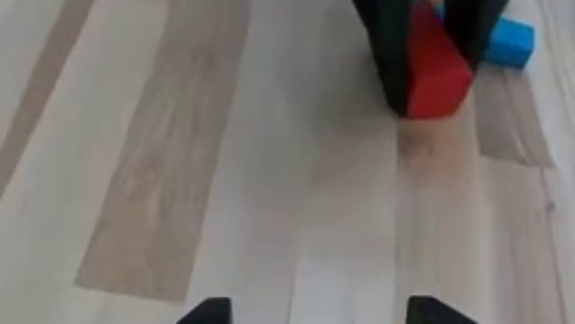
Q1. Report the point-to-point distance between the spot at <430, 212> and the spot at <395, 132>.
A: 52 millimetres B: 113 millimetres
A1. A

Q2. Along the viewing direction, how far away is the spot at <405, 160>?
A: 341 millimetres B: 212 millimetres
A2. A

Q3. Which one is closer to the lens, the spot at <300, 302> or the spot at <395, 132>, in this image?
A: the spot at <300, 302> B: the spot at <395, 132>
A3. A

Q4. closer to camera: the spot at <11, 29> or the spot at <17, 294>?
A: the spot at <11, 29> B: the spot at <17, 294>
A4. B

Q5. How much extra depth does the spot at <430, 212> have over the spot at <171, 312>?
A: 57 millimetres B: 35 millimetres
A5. A

